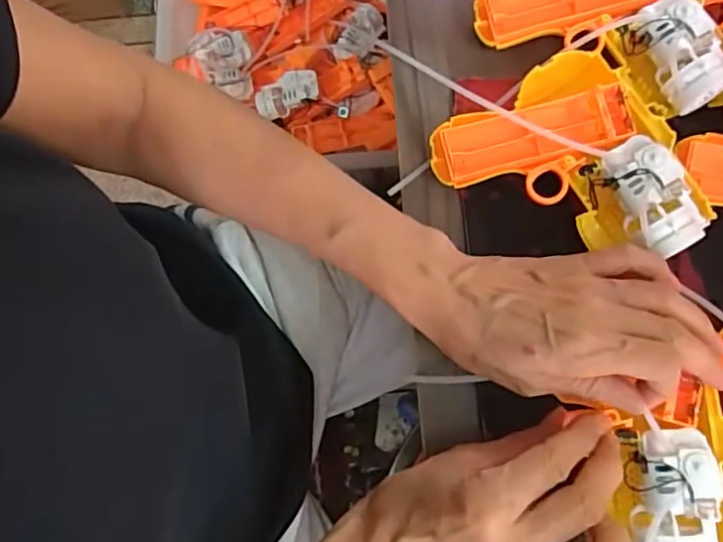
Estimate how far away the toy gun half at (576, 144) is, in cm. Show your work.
Edges: (431, 135), (707, 228)
Actual span: about 17.1 cm
Span in the image = sqrt((707 - 431)^2 + (228 - 135)^2) = 291 px
Focal length: about 590 px
Depth = focal length * actual span / span in the image = 590 * 17.1 / 291 = 34.7 cm
